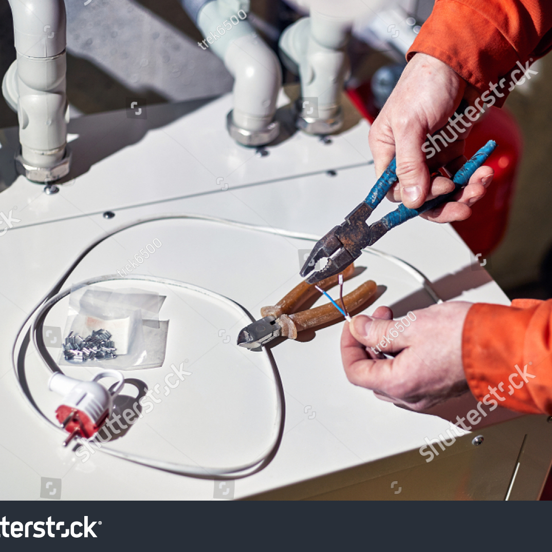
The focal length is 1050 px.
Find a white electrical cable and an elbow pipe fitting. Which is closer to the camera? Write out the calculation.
White electrical cable: pixel (277, 381), depth ~ 111.2 cm
Elbow pipe fitting: pixel (317, 70), depth ~ 137.6 cm
Comparison: 111.2 < 137.6
Closer to the camera: white electrical cable
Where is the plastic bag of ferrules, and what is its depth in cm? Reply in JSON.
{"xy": [114, 328], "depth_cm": 113.4}
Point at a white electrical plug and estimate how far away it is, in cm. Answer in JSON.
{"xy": [84, 402], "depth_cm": 102.5}
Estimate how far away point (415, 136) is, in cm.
113.2
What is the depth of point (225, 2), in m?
1.33
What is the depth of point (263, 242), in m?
1.25
